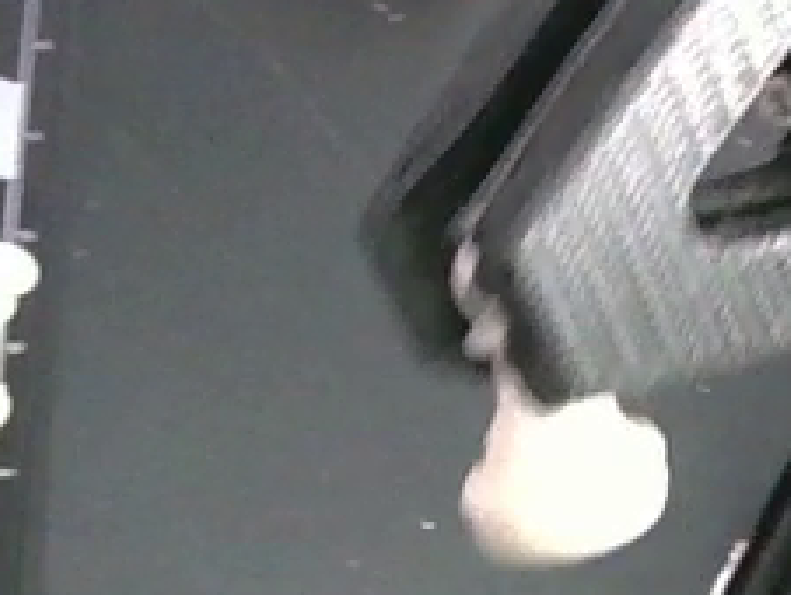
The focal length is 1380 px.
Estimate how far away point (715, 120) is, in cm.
9.8
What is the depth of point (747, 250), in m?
0.101
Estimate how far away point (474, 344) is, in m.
0.101
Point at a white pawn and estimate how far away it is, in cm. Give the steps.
Location: (575, 481)
Edge pixels: (476, 462), (664, 504)
Size in the image = √((664 - 476)² + (504 - 462)²) = 193 px
True size ≈ 1.4 cm
Depth = focal length · true size / size in the image = 1380 · 1.4 / 193 = 10.0 cm
